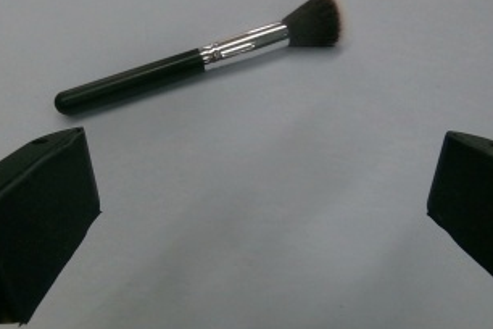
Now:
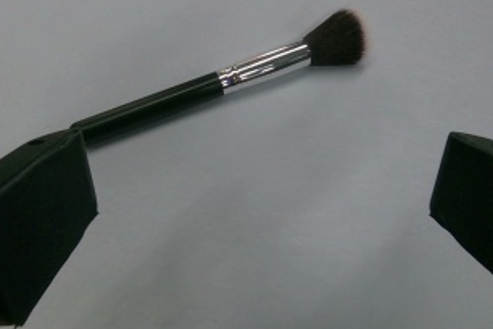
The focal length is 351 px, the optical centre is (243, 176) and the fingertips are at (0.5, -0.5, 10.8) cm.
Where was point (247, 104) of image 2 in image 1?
[228, 81]
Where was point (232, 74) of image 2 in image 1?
[213, 51]
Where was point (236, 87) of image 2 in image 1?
[217, 63]
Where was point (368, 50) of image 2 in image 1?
[344, 32]
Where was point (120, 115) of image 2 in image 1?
[104, 86]
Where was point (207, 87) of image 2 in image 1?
[188, 63]
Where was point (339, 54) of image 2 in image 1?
[316, 35]
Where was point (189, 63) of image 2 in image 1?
[172, 41]
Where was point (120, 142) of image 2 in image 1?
[105, 113]
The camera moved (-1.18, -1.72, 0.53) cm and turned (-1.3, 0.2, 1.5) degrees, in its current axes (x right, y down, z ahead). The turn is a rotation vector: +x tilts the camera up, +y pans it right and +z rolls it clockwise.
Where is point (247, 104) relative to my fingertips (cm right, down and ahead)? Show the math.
In image 1: (228, 81)
Lens distortion: small
With the camera's turn undone = (228, 81) rotated by (1.3, -0.2, -1.5) degrees = (224, 73)
Parallax in y = 73 - 104 = -31 px
Pixels from centre = 73 - 176 = -103 px
Depth = (focal length * move down - pixels from centre * move ahead) / parallax = (351 * (-1.72) - (-103) * 0.53) / (-31) = (-603.72 - (-54.59)) / (-31) = -549.13 / (-31) = 17.7 cm
Right of the camera = (x - centre x) * depth / focal length = (247 - 243) * 17.7 / 351 = 0.2 cm
Down from the camera = (y - centre y) * depth / focal length = (104 - 176) * 17.7 / 351 = -3.6 cm
From the fingertips = (right, down, depth) - fingertips = (0.2, -3.6, 17.7) - (0.5, -0.5, 10.8) = (-0.3, -3.1, 6.9) cm
Between the fingers? no
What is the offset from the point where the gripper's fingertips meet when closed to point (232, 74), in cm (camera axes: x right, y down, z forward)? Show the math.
In image 1: (213, 51)
Lens distortion: small
With the camera's turn undone = (213, 51) rotated by (1.3, -0.2, -1.5) degrees = (208, 43)
Parallax in y = 43 - 74 = -31 px
Pixels from centre = 43 - 176 = -133 px
Depth = (focal length * move down - pixels from centre * move ahead) / parallax = (351 * (-1.72) - (-133) * 0.53) / (-31) = (-603.72 - (-70.49)) / (-31) = -533.23 / (-31) = 17.2 cm
Right of the camera = (x - centre x) * depth / focal length = (232 - 243) * 17.2 / 351 = -0.5 cm
Down from the camera = (y - centre y) * depth / focal length = (74 - 176) * 17.2 / 351 = -5.0 cm
From the fingertips = (right, down, depth) - fingertips = (-0.5, -5.0, 17.2) - (0.5, -0.5, 10.8) = (-1.0, -4.5, 6.4) cm
Between the fingers? no
